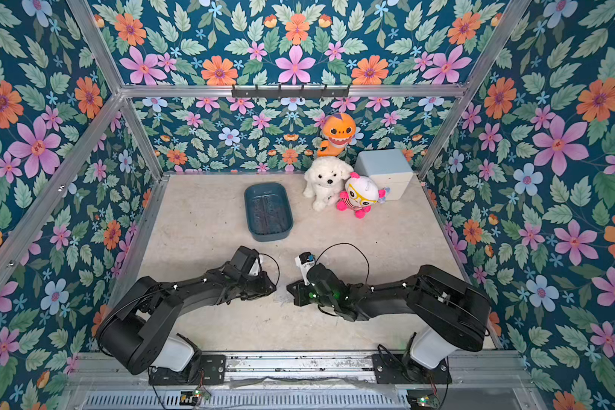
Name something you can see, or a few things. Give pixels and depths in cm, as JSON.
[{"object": "teal plastic storage box", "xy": [268, 206], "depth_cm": 111.9}, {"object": "pink stencil ruler", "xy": [264, 209], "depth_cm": 109.4}, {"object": "white dog plush toy", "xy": [325, 176], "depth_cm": 98.1}, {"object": "pink white doll plush", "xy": [361, 193], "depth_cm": 96.5}, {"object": "black hook rail", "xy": [298, 91], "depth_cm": 93.0}, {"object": "orange dinosaur plush toy", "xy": [339, 129], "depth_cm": 98.3}]
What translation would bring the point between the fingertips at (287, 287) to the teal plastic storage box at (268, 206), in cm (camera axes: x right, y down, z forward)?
-6.9, -25.2, 23.1
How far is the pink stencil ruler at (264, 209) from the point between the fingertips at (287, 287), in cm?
32.9
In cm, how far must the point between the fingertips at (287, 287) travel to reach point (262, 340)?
17.2
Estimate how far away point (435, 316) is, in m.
0.455
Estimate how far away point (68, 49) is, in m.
0.745
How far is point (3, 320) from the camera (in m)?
0.577
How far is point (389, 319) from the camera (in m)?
0.844
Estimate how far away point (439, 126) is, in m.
1.080
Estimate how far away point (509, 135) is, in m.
0.805
